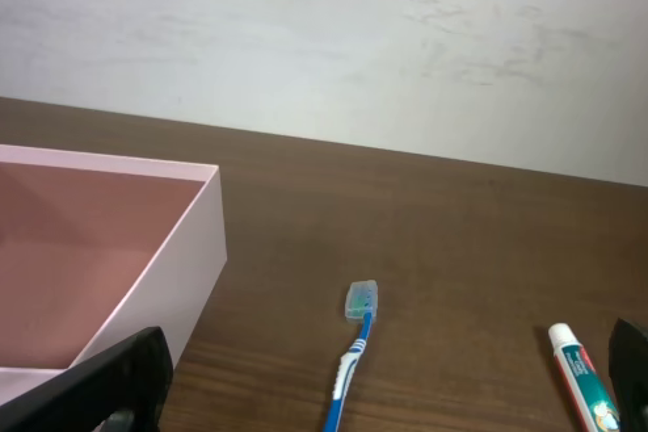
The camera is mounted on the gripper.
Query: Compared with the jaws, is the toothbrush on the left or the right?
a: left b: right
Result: a
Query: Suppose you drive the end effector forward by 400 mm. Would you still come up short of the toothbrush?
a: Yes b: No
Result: b
